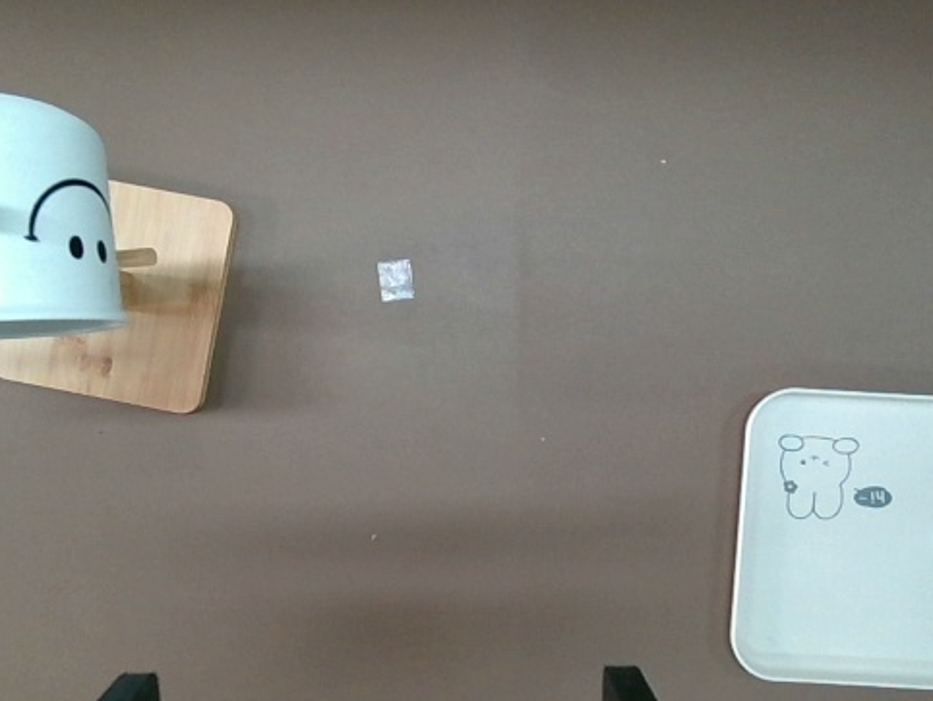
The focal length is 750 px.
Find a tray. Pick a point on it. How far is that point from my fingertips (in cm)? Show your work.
Where the fingertips would meet: at (386, 687), depth ≈ 16.4 cm
Tray: at (895, 519), depth ≈ 55.6 cm
Forward = object depth − fingertip depth = 55.6 − 16.4 = 39.2 cm
Right of the fingertips ≈ 35.6 cm
Down from the fingertips ≈ 2.5 cm
Distance = √(forward² + right² + down²) = √(39.2² + 35.6² + 2.5²) = 53.0 cm
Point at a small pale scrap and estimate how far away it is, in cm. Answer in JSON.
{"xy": [395, 274], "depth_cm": 55.8}
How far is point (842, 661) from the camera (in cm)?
56.1
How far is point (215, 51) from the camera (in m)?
0.553
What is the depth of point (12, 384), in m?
0.567
